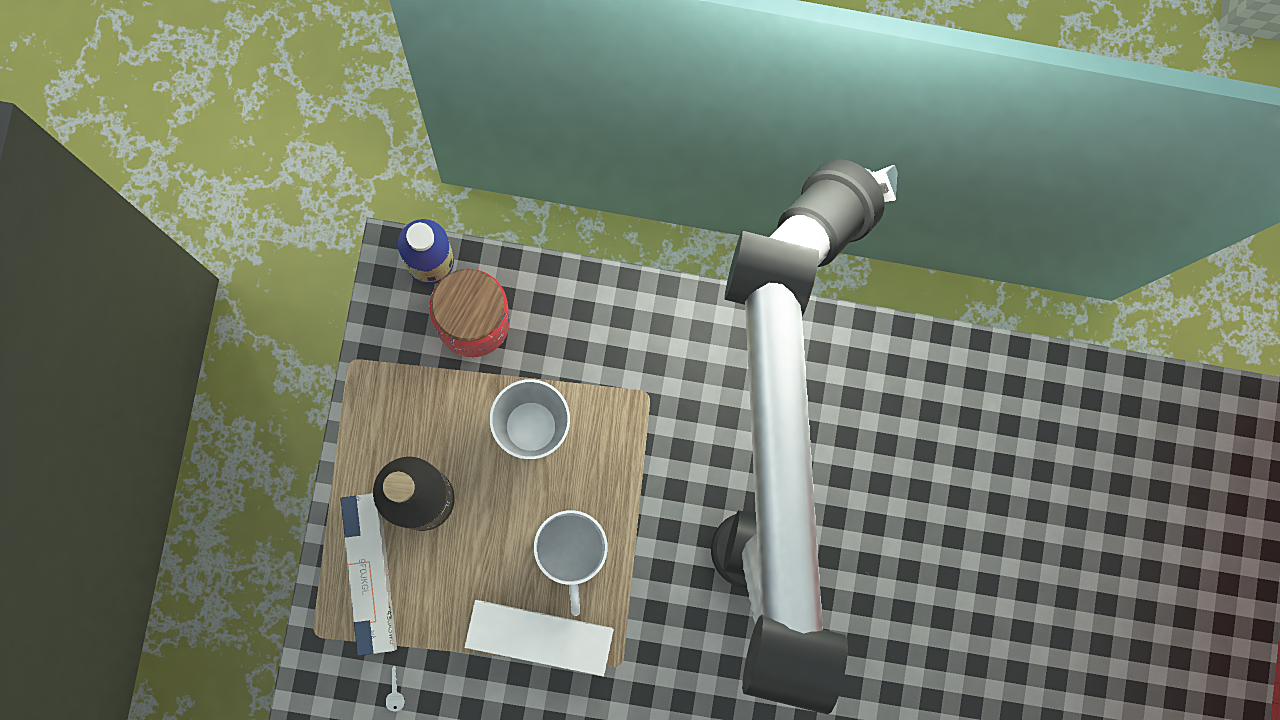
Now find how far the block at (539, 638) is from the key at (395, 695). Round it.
0.2 meters
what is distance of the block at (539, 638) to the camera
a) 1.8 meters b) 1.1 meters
a) 1.8 meters
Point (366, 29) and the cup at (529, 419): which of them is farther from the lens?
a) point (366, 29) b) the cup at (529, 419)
a) point (366, 29)
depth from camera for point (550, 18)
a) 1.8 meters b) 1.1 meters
a) 1.8 meters
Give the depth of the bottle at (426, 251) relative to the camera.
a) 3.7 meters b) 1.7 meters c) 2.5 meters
b) 1.7 meters
